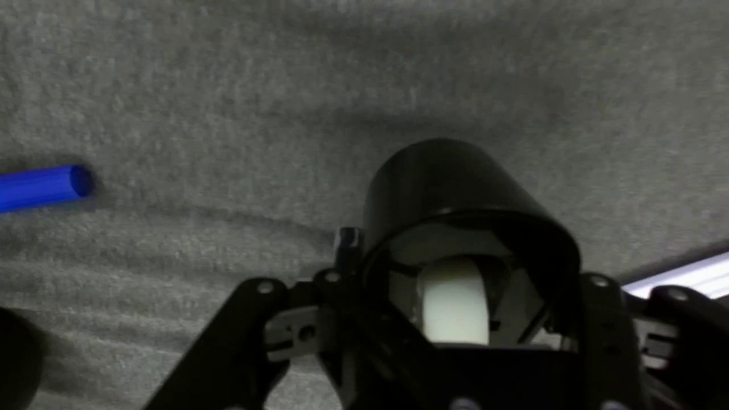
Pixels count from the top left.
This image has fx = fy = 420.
Work out how far the blue marker at (40,188) is from the camera's viewpoint. In centimetres, please.
=> 18.8
Work out how far the spot at pixel (663,25) is from the camera's viewpoint. In centimetres, please.
=> 19.4
Work out how far the dispenser at (444,176) is from the camera's viewpoint. In centimetres, please.
=> 14.5
Work out how far the spot at pixel (163,185) is from the camera's viewpoint. In centimetres, please.
=> 20.6
Work out how far the spot at pixel (74,297) is from the camera's viewpoint. In centimetres, please.
=> 23.1
Work out how far the spot at pixel (672,81) is from the camera's viewpoint. In centimetres, please.
=> 20.6
I'd like the distance from the camera to the spot at pixel (20,386). In centimetres, please.
=> 22.7
Less than 42 cm from the camera: is that where the spot at pixel (109,75) is? (Y/N)
=> Y.
